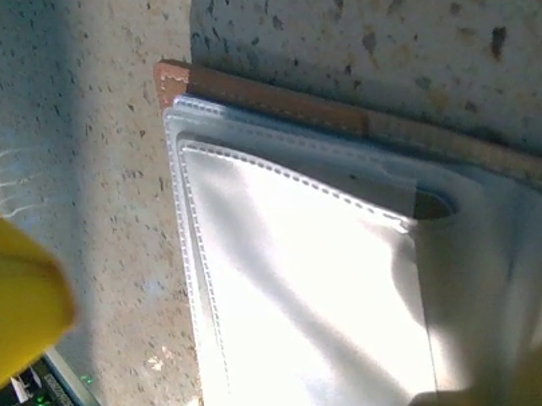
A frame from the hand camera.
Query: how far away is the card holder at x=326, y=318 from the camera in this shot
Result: 9.0 centimeters
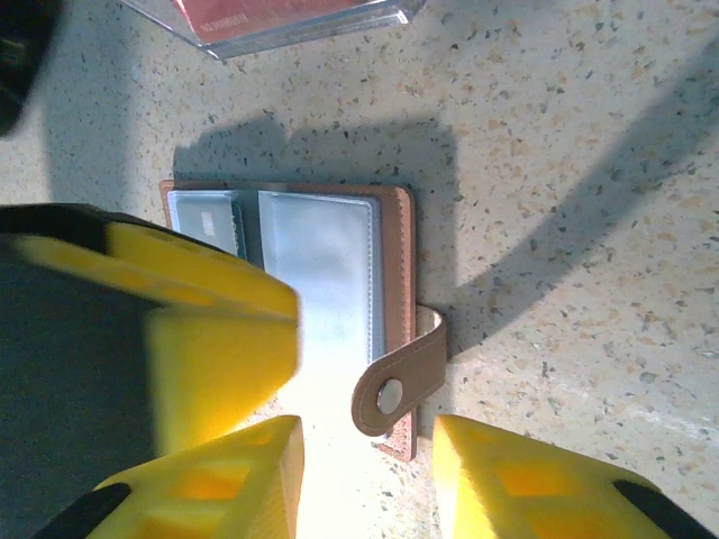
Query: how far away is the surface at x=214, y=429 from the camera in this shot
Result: 9.3 centimeters
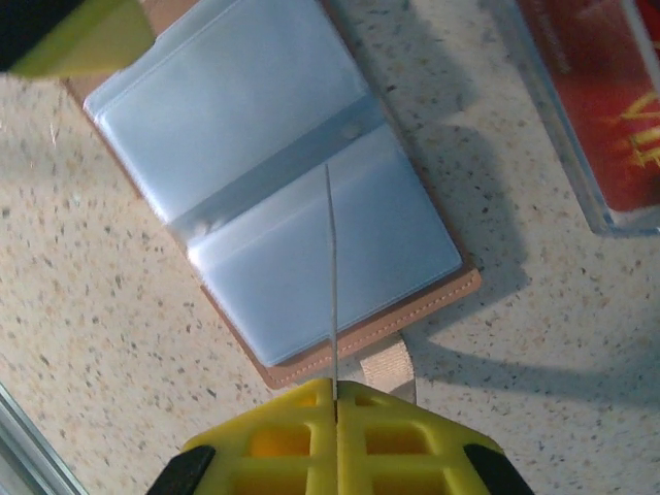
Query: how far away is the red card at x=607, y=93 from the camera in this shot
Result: 12.8 centimeters
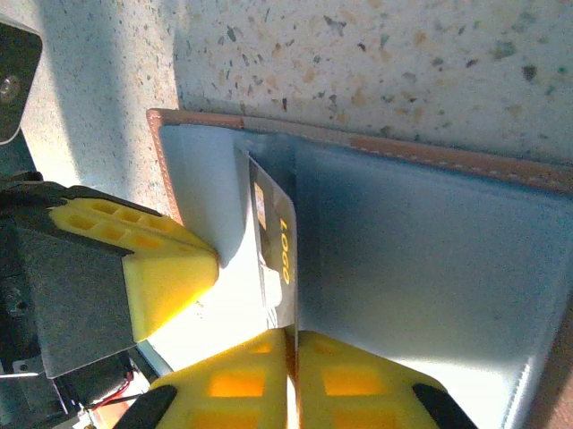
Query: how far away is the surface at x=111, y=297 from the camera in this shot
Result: 11.9 centimeters
